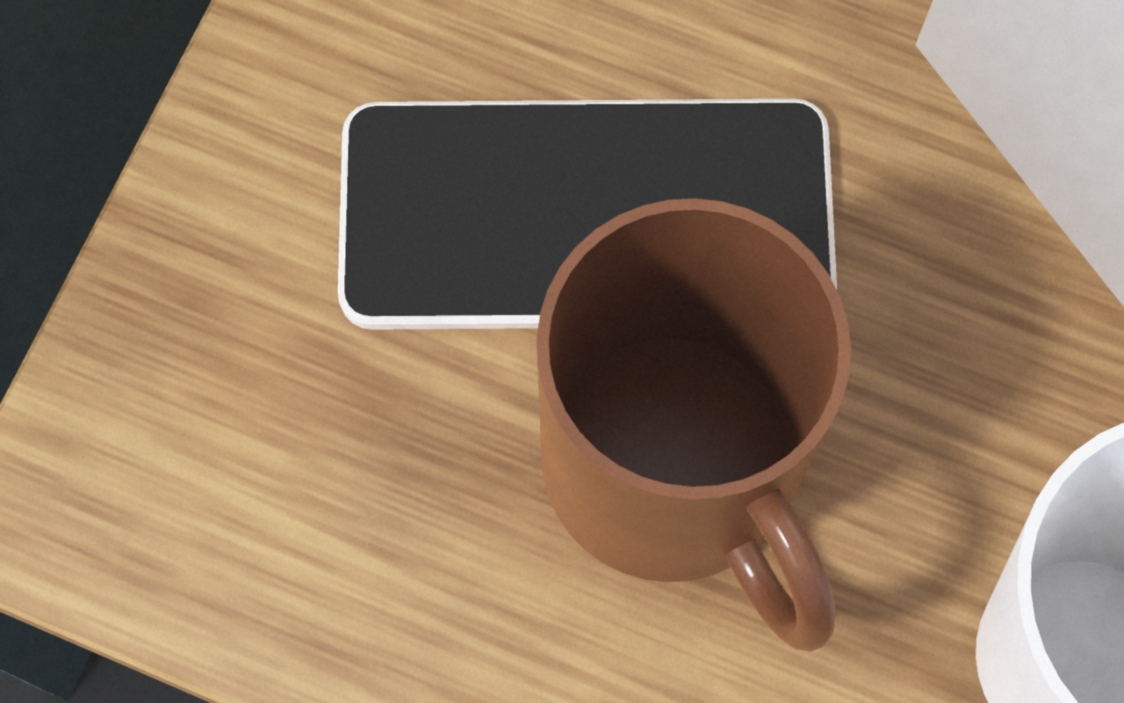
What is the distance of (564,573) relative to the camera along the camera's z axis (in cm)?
56.2

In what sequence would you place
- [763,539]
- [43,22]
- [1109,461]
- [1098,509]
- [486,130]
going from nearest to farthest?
[1109,461], [1098,509], [763,539], [486,130], [43,22]

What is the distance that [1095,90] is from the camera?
20.73 inches

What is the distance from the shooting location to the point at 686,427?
1.873 feet

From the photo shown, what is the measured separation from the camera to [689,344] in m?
0.58

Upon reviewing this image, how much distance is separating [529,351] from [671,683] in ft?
0.36

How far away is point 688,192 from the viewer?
588 millimetres

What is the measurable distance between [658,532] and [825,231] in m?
0.13

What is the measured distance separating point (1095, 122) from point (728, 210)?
0.13 m

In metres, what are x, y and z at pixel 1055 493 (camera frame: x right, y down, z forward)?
(0.118, 0.034, 0.456)

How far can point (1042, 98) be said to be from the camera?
0.56 m

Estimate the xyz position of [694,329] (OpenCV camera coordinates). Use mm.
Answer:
(39, -7, 568)

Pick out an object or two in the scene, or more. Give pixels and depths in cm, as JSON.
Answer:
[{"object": "mug", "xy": [694, 400], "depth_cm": 57.3}]

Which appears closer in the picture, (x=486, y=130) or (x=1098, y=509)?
(x=1098, y=509)

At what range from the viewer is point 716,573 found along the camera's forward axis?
1.839 ft

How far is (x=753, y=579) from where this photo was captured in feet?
1.74

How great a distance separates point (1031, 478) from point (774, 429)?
7.8cm

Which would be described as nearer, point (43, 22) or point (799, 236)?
point (799, 236)
